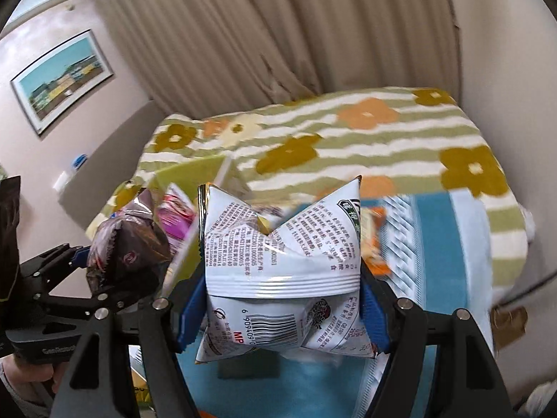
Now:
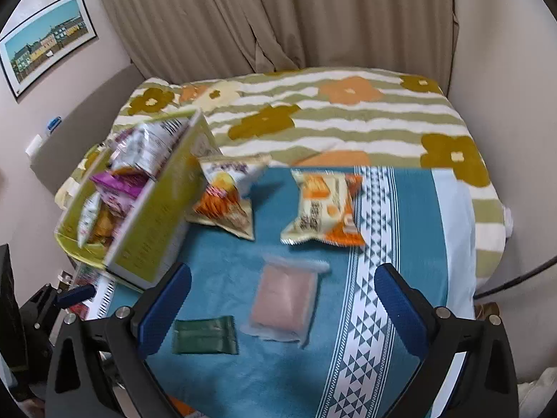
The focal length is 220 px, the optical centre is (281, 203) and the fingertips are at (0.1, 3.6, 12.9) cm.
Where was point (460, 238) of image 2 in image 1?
[479, 256]
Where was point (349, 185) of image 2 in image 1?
[375, 219]
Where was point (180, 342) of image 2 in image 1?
[224, 368]
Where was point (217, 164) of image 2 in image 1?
[252, 208]
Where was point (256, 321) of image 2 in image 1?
[297, 348]
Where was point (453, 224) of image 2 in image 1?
[471, 244]
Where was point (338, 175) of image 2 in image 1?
[365, 210]
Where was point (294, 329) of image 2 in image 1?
[330, 353]
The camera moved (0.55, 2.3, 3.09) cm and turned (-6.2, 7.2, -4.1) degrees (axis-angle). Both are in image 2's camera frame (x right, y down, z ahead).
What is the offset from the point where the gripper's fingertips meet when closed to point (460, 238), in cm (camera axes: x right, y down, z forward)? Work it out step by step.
In image 1: (479, 256)
Lens distortion: too large to triangulate
Depth by eye ≈ 21.5 cm
Right of the camera ≈ 23.7 cm
Down from the camera ≈ 4.6 cm
Offset = (right, down, depth) - fingertips = (23.7, 4.6, 21.5) - (0.1, 3.6, 12.9) = (23.6, 1.0, 8.6) cm
Would the fingertips close on that exact spot? no
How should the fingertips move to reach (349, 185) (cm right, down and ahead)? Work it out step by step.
In image 1: (375, 219)
Lens distortion: too large to triangulate
Depth by eye ≈ 28.7 cm
Right of the camera ≈ 9.2 cm
Down from the camera ≈ -2.5 cm
Offset = (right, down, depth) - fingertips = (9.2, -2.5, 28.7) - (0.1, 3.6, 12.9) = (9.1, -6.1, 15.8) cm
Would the fingertips close on that exact spot? no
